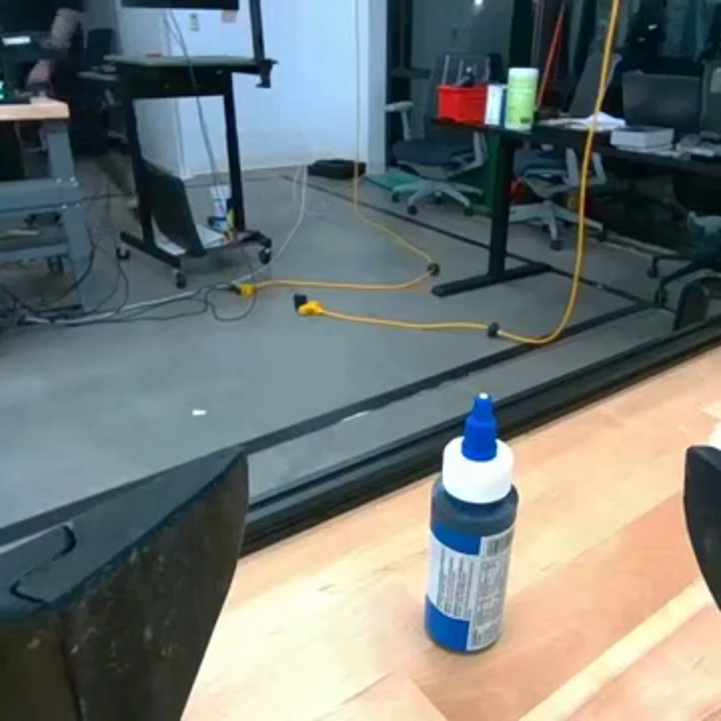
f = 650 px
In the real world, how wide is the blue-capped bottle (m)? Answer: 0.032
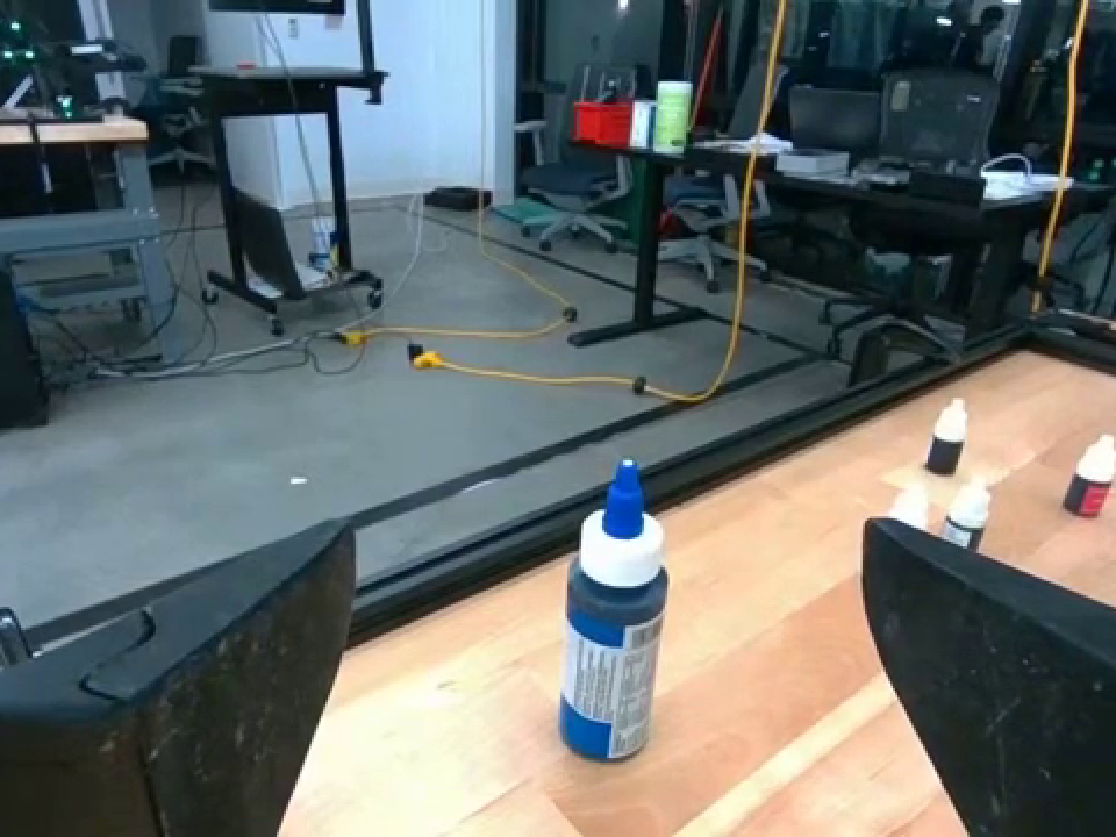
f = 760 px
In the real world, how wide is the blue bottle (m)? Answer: 0.033
